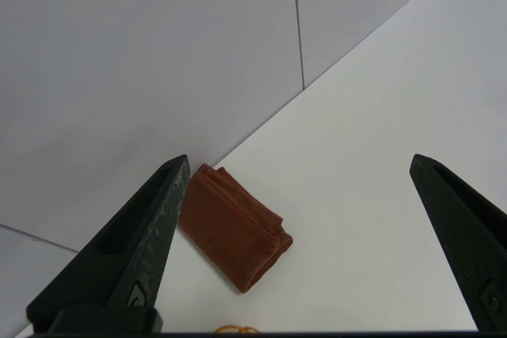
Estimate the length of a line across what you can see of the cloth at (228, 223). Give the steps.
Real span ≈ 9.4 cm
Opposite edges: (201, 252), (254, 198)
Apparent span = √((254 − 201)² + (252 − 198)²) = 76 px
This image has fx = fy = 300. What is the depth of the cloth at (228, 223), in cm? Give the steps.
Depth = focal length × real span / apparent span = 300 × 9.4 / 76 = 37.1 cm
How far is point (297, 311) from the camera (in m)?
0.353
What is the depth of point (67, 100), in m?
0.256
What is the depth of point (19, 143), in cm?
25.1
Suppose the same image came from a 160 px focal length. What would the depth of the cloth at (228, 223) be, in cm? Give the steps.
Depth = focal length × real span / apparent span = 160 × 9.4 / 76 = 19.8 cm
